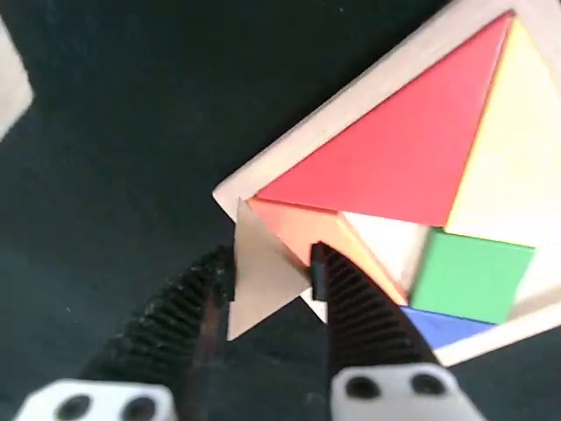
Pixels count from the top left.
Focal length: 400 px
(1) Work out how much farther the green square at [473, 276] lies from the camera than pixel [137, 374] does.
(a) 45 millimetres
(b) 115 millimetres
(c) 72 millimetres
Solution: c
(2) Who is nearer to the camera, pixel [551, 316] or the yellow triangle at [518, 167]?
(a) pixel [551, 316]
(b) the yellow triangle at [518, 167]
Solution: b
(3) Distance of the tray at [351, 92] from the lens?
(a) 64 millimetres
(b) 132 millimetres
Solution: b
(4) So which is further, pixel [315, 39] or pixel [21, 276]?
(a) pixel [315, 39]
(b) pixel [21, 276]
Solution: b
(5) Estimate the distance from the camera to the red triangle at [394, 153].
(a) 638 millimetres
(b) 139 millimetres
(c) 230 millimetres
(d) 383 millimetres
Solution: b
(6) What is the Euclidean distance between the red triangle at [394, 153] and the yellow triangle at [518, 167]?
(a) 11 millimetres
(b) 41 millimetres
(c) 79 millimetres
(d) 21 millimetres
Solution: b
